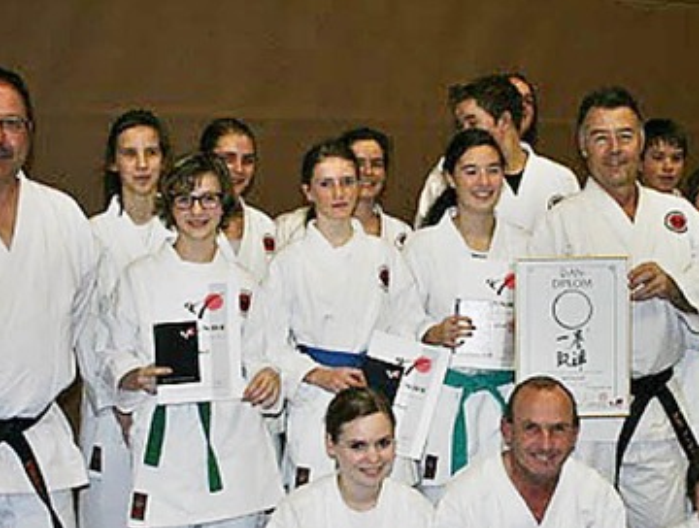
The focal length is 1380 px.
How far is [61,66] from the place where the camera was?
18.0 feet

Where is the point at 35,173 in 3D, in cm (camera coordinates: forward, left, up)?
(546, 122, 35)

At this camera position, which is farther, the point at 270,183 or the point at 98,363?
the point at 270,183

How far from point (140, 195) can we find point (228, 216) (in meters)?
0.43

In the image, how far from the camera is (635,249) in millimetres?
4386

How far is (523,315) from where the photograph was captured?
4.12 m

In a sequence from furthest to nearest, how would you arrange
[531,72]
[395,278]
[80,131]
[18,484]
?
[531,72], [80,131], [395,278], [18,484]

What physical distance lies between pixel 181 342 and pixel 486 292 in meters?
0.97

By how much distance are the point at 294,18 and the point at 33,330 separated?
284cm

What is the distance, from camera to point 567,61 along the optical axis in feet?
22.5

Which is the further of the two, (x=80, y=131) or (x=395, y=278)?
(x=80, y=131)

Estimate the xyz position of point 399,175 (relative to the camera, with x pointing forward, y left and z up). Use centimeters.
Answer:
(640, -23, 41)

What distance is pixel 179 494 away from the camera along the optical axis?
3882 mm

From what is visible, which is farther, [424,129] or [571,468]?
[424,129]

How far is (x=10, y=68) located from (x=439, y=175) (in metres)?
1.73

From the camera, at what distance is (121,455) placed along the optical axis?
4.27 metres

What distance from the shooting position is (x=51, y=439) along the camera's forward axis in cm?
363

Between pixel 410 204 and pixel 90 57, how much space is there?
1.69 meters

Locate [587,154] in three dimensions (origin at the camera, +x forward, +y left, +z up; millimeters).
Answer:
(4428, -763, 352)

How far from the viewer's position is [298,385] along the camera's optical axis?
4119mm

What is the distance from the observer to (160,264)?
393 cm

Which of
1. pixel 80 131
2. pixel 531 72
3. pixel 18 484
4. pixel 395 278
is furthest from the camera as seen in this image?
pixel 531 72

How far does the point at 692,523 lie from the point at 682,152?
5.32 ft
